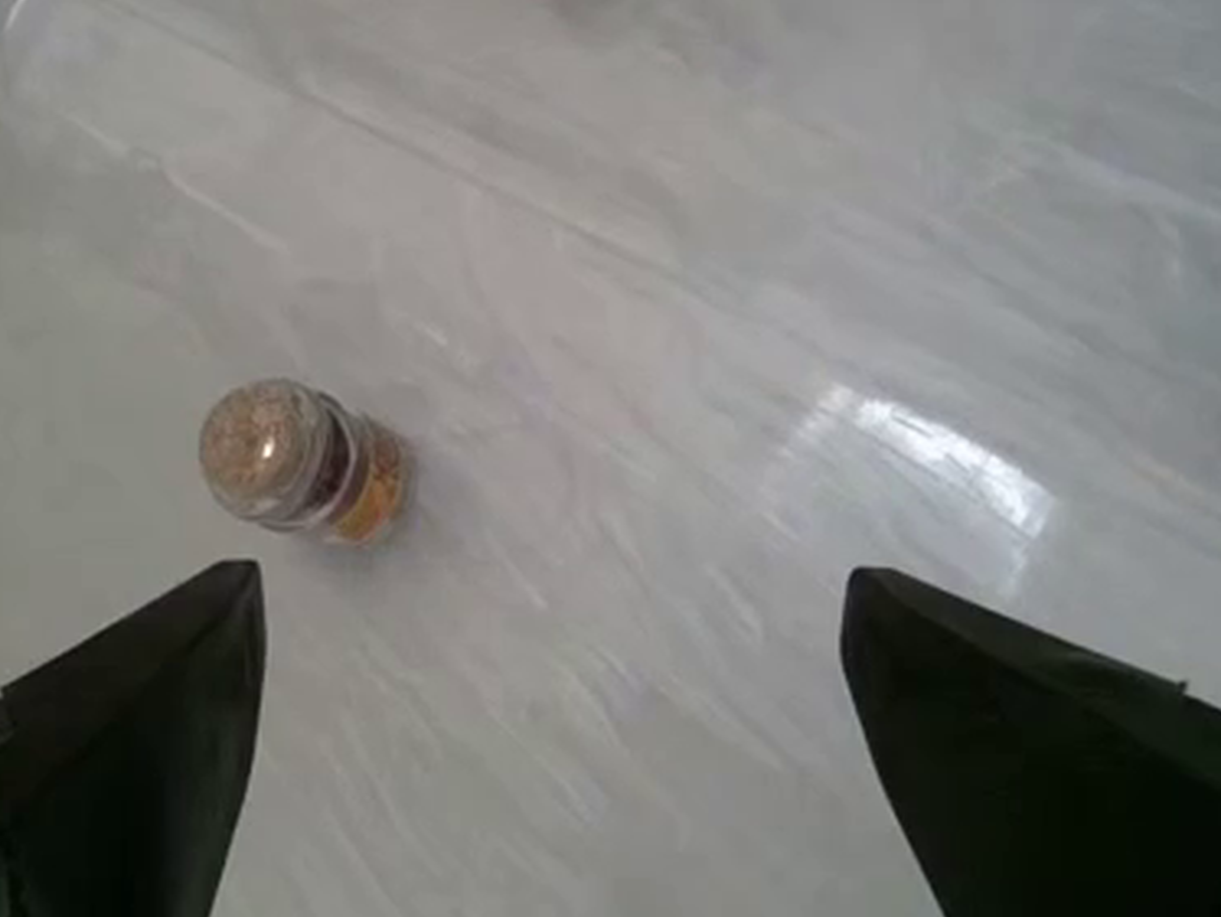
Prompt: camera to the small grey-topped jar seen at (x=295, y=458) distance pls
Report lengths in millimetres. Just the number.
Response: 271

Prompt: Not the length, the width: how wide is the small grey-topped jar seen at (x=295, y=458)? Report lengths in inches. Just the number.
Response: 1.5

